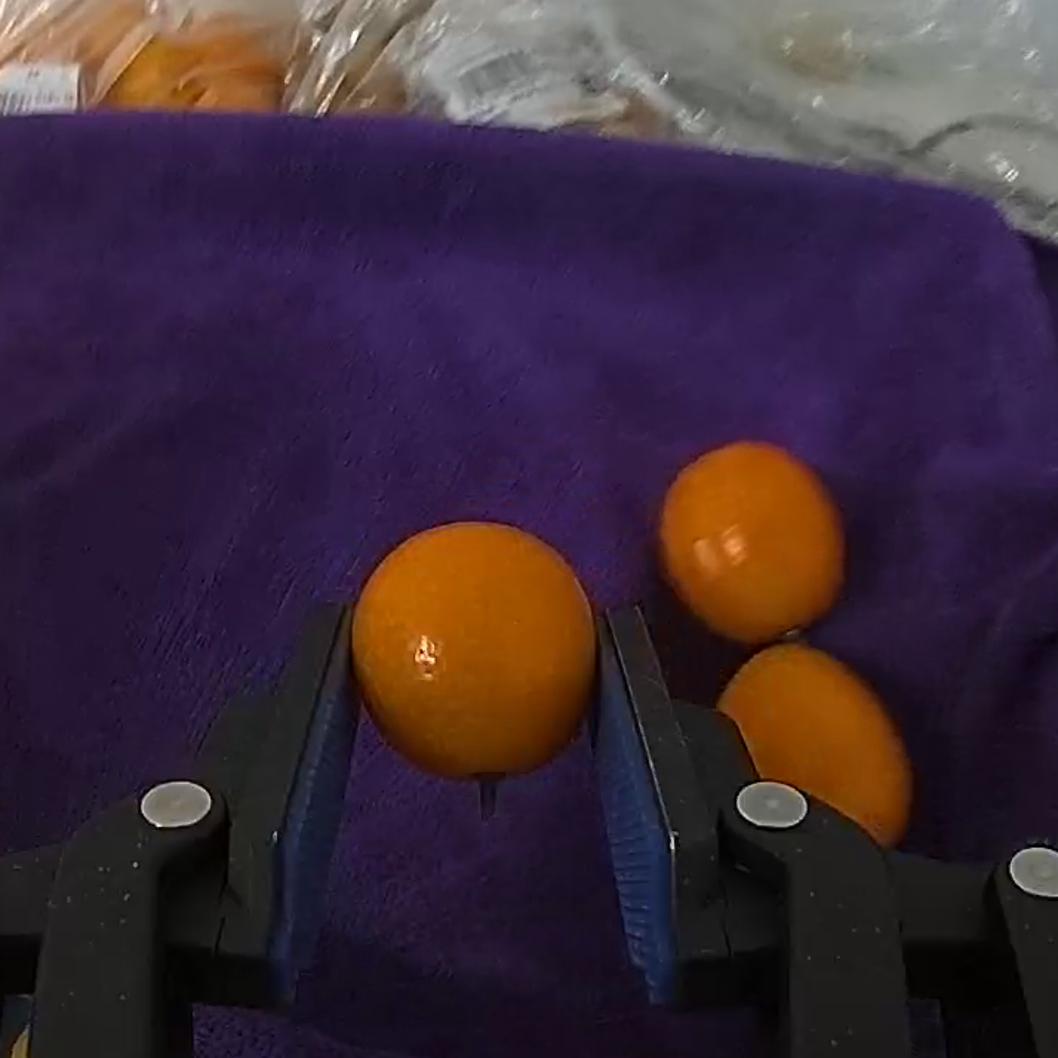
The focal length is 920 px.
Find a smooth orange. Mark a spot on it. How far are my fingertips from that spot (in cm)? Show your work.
Where the fingertips would meet: pixel (480, 651), depth ≈ 12.9 cm
Smooth orange: pixel (474, 649), depth ≈ 9.8 cm
Ahead = object depth − fingertip depth = 9.8 − 12.9 = -3.1 cm
Right of the fingertips ≈ -0.1 cm
Down from the fingertips ≈ -0.9 cm
Straight-line distance = √(ahead² + right² + down²) = √((-3.1)² + (-0.1)² + (-0.9)²) = 3.2 cm
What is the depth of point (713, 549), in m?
0.15
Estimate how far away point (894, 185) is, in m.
0.20
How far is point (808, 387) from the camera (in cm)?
18.8
